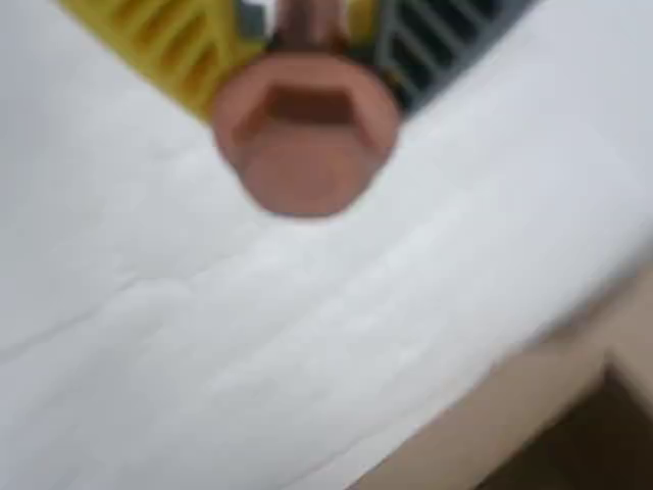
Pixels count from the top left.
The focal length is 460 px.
In the real scene, the point at (617, 301) and the point at (539, 450) are separated by 9 cm, point to point.
In the real scene, the point at (608, 314) and the point at (561, 425) are separated by 7 cm, point to point.
Along the camera's viewing axis, the point at (617, 301) is 24 cm out.
